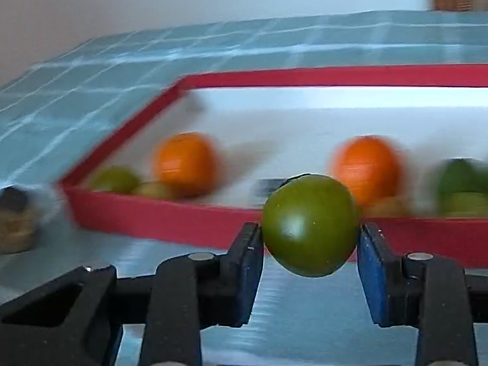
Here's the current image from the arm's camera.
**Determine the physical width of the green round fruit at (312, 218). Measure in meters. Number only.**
0.027

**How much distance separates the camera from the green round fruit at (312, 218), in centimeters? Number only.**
12.3

